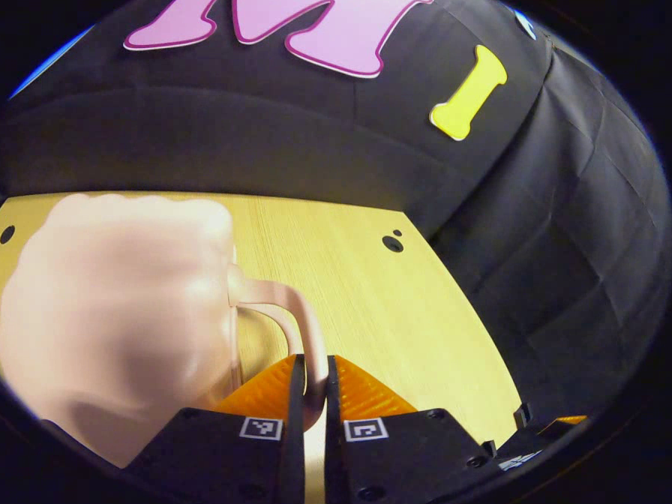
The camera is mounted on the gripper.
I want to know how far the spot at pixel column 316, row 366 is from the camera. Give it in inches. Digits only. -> 4.6
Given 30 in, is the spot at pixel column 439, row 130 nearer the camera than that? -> Yes.
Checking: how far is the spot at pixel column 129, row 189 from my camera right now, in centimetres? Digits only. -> 28.6
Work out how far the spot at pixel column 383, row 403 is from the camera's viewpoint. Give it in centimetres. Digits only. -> 8.1
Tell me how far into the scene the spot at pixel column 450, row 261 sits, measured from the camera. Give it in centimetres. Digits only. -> 73.5
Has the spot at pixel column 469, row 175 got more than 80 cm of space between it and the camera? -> No.
